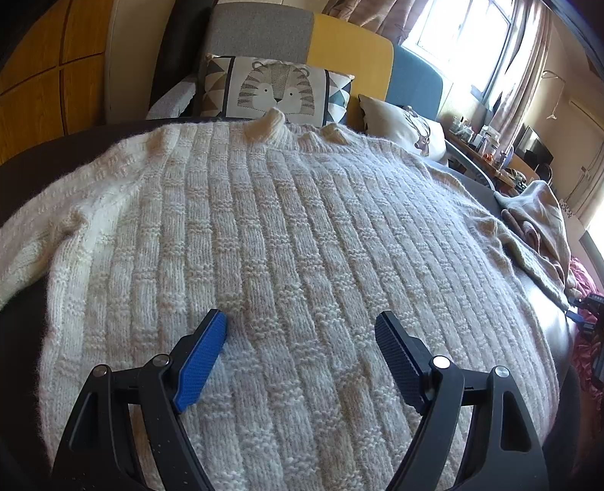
Which one is deeper in the image, the spot at (287, 239) or the tiger cushion at pixel (276, 91)? Answer in a sentence.

Of the tiger cushion at pixel (276, 91) and the spot at (287, 239), the camera is farther from the tiger cushion at pixel (276, 91).

Please report the distance between the lens and the spot at (266, 191). No need to be exact. Answer in a sentence.

Along the camera's viewing axis, the spot at (266, 191) is 18 centimeters out.

How far off is the spot at (203, 315) from whoever took this picture? No need to be exact. Answer in a sentence.

From the lens, the spot at (203, 315) is about 11 centimeters away.

Range to the spot at (244, 323)? No need to be exact. Answer in a sentence.

The spot at (244, 323) sits 11 centimeters from the camera.

